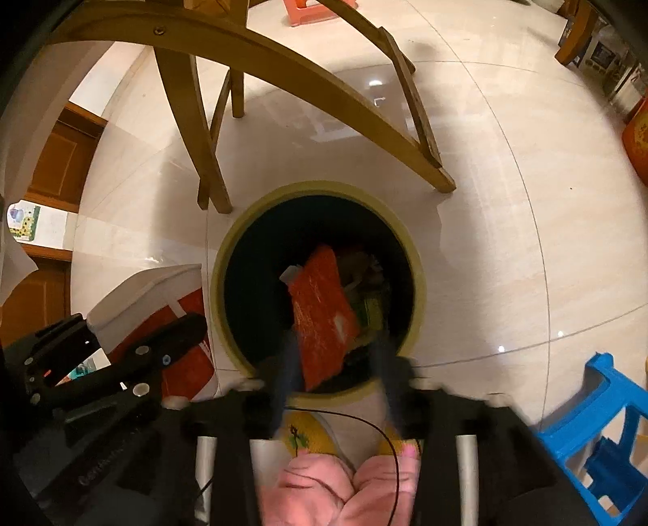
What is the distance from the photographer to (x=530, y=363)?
0.357 meters

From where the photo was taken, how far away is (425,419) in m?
0.063

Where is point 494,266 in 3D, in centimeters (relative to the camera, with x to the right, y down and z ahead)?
(29.9, -1.6, 39.8)

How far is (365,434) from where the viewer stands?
418mm

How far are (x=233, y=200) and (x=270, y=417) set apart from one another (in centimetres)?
57.8

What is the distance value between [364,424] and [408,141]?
48.8 centimetres

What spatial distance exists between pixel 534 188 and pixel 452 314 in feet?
1.094

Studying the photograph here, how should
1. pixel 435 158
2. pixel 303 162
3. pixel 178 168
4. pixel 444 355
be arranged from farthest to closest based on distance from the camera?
pixel 178 168
pixel 303 162
pixel 444 355
pixel 435 158

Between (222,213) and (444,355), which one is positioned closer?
(444,355)

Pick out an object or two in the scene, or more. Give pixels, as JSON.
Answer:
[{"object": "stool", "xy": [599, 413]}, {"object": "packet", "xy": [324, 316]}]

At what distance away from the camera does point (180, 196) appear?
0.635 meters

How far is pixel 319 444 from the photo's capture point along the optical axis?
412 millimetres

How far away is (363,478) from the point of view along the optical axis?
1.100 feet

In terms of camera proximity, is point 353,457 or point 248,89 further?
point 248,89

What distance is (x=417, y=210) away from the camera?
44.4cm

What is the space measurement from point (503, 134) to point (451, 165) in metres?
0.178

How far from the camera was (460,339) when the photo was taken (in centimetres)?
40.4

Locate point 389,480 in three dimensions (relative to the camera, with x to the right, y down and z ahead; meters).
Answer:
(0.093, 0.340, 0.302)
